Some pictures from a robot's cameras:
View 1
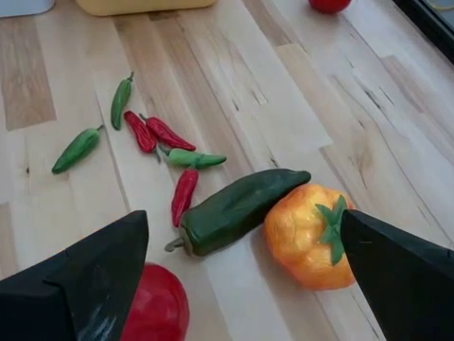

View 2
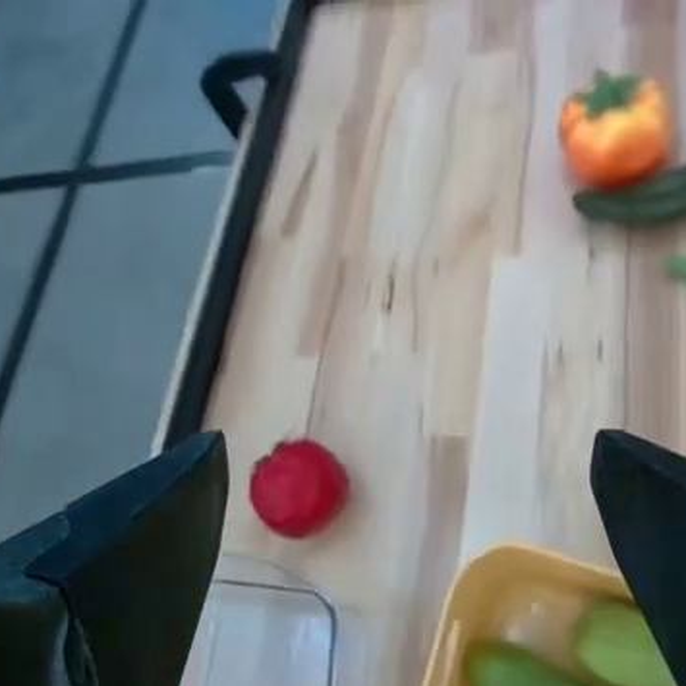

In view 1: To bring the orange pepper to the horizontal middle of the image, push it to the left.
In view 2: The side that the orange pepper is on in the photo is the right.
